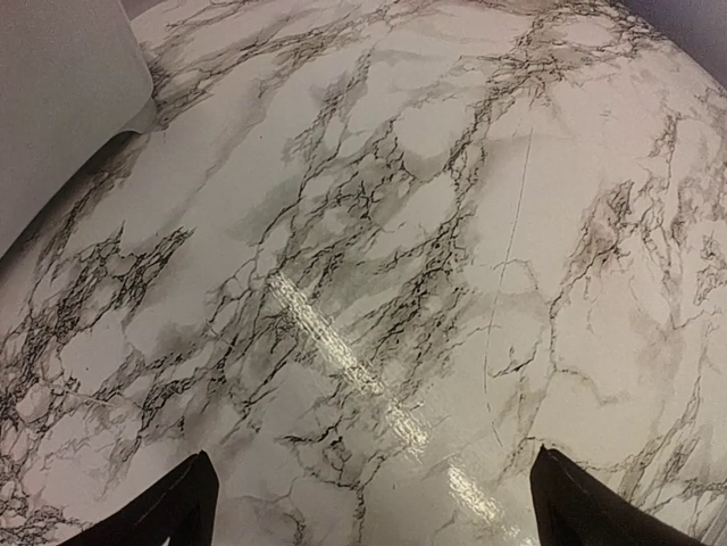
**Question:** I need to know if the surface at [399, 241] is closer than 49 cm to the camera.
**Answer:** yes

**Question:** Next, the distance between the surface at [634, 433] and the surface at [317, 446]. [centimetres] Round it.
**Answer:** approximately 18 cm

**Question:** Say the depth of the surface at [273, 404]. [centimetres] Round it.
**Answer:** approximately 18 cm

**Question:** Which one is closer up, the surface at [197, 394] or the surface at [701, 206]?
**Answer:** the surface at [197, 394]

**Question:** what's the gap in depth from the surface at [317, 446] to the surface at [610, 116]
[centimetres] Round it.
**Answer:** approximately 8 cm

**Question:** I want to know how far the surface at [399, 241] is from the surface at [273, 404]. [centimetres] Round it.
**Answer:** approximately 11 cm

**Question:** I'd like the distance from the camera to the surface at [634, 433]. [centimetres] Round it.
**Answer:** approximately 18 cm

